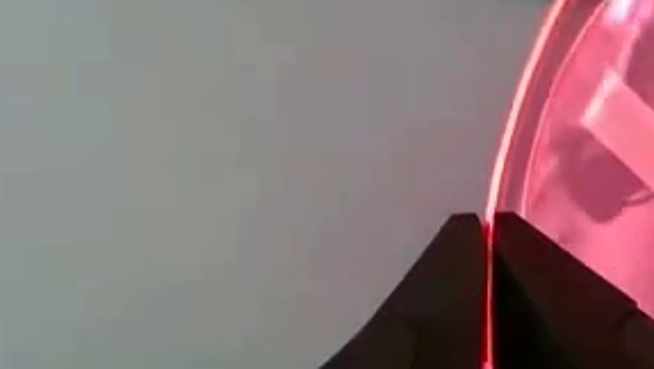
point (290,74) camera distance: 19 cm.
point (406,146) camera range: 20 cm.
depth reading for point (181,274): 18 cm.
